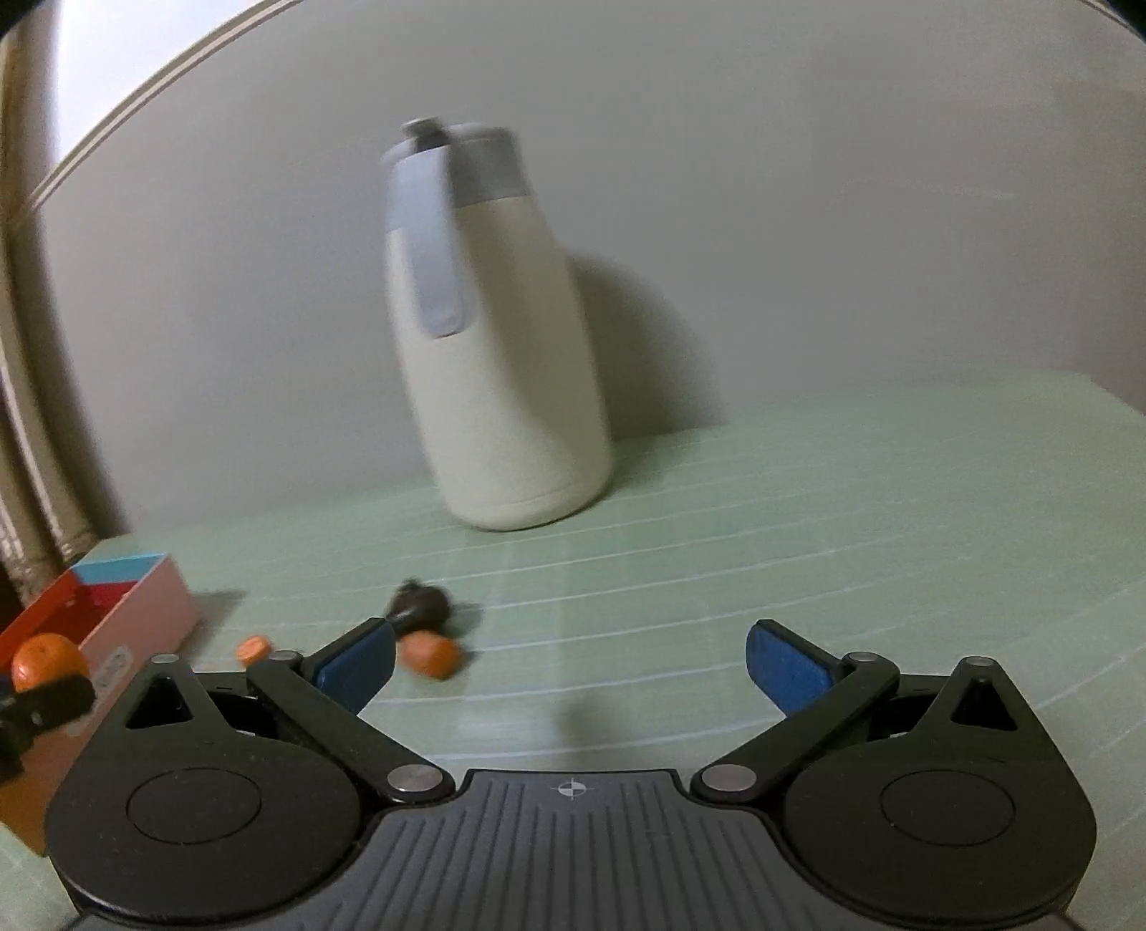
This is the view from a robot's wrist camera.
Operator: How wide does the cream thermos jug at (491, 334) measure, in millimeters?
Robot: Somewhere near 119 mm.
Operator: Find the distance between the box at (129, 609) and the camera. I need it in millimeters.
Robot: That's 256 mm.
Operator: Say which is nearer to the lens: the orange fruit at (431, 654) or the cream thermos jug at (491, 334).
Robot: The orange fruit is closer.
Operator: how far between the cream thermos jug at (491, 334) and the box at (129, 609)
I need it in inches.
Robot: About 11.6 in, straight-line.
